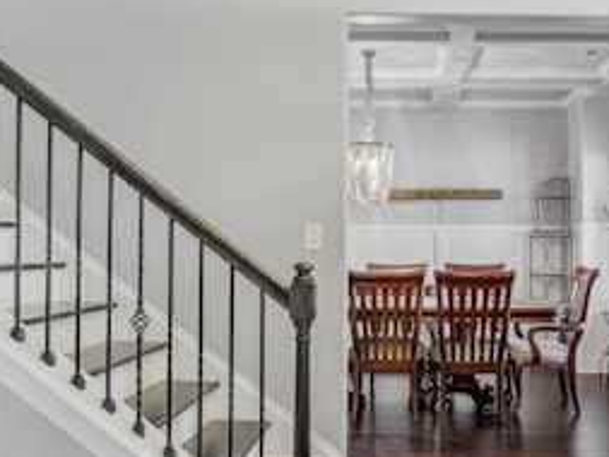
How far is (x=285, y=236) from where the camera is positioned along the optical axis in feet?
11.5

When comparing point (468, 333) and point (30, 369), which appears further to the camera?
point (468, 333)

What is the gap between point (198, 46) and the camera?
11.7 ft

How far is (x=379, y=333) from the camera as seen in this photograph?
4.68 m

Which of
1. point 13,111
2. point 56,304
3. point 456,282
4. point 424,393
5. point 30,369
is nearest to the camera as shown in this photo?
point 30,369

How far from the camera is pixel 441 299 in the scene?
4654 millimetres

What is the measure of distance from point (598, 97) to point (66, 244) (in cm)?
493

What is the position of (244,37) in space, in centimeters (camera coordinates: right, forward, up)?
(-26, 355, 90)

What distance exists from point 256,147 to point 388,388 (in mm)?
3218

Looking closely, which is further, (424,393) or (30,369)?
(424,393)

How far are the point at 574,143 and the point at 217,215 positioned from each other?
4.54m

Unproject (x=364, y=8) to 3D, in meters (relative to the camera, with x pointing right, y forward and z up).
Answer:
(0.30, 3.47, 1.03)

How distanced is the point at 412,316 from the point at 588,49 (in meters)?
2.50

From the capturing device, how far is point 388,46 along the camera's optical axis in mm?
5569

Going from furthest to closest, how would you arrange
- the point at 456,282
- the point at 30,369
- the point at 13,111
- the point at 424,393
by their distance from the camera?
the point at 424,393 → the point at 456,282 → the point at 13,111 → the point at 30,369

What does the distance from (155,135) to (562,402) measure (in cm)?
352

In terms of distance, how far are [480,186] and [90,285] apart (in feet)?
14.9

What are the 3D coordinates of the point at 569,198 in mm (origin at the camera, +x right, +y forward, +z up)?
(2588, 6888, 293)

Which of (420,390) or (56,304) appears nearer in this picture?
(56,304)

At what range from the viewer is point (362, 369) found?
4.72 meters

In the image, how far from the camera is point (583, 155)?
659 centimetres

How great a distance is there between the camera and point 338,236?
3.49 metres

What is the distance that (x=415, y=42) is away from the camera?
5.15 meters
